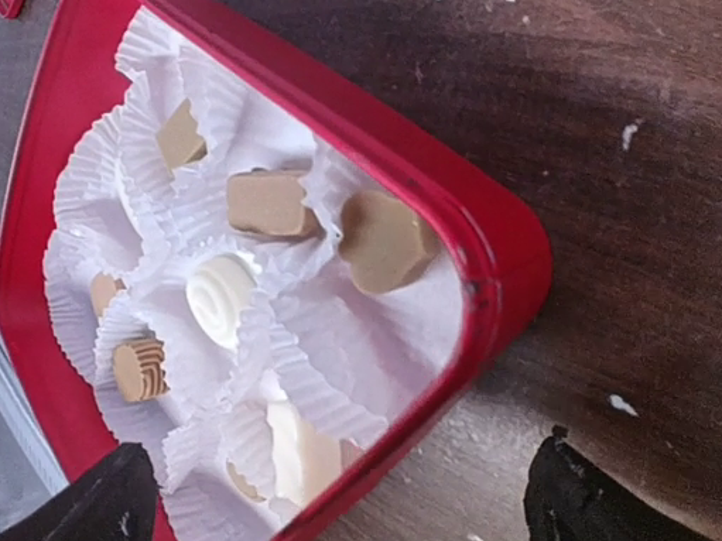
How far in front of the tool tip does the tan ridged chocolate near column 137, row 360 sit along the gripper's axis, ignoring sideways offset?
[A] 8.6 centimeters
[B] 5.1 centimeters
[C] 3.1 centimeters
A
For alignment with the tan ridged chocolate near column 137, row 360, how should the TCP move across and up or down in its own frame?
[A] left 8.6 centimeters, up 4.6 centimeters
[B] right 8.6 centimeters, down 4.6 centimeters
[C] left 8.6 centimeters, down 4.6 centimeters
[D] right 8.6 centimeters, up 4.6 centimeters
C
